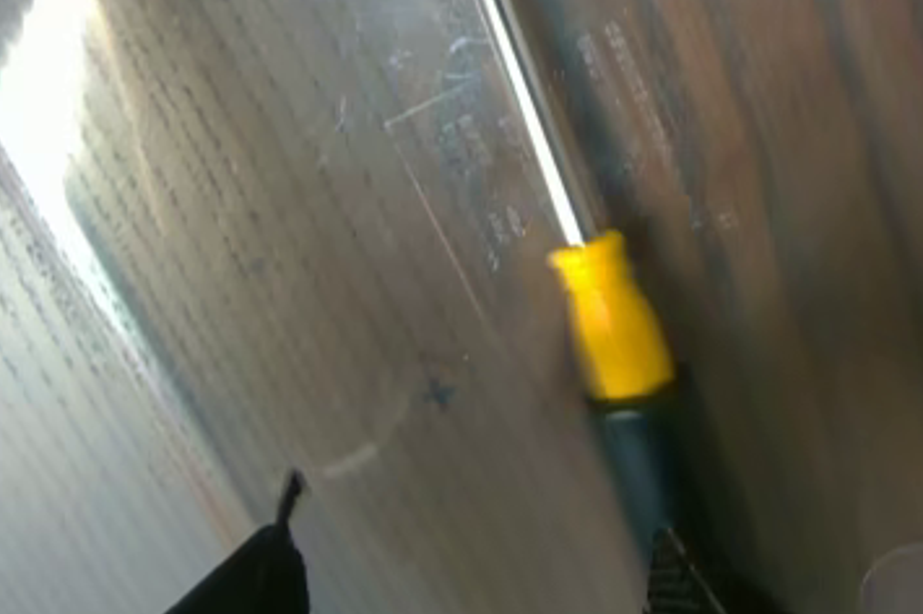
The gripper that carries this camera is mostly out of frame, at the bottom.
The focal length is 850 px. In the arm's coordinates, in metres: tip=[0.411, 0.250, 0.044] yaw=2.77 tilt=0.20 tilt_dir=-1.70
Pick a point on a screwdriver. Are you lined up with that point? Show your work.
Screwdriver: pixel (622, 352)
Spot straight below the gripper: (489, 411)
Error right in the picture: about 0.022 m
Error up in the picture: about 0.013 m
Picture right, in the arm's axes = (cos(yaw), sin(yaw)) = (cos(2.77), sin(2.77)) = (-0.932, 0.363)
Picture up, in the arm's axes = (-sin(yaw), cos(yaw)) = (-0.363, -0.932)
Move = error right * picture right + error up * picture up = 0.022 * (-0.932, 0.363) + 0.013 * (-0.363, -0.932) = (-0.025, -0.004) m
New position = tip + move = (0.411, 0.250) + (-0.025, -0.004) = (0.386, 0.246) m
Length of the move = sqrt((-0.025)^2 + (-0.004)^2) = 0.025 m
Lined up (within 0.02 m)? 0.025 >= 0.02, so no
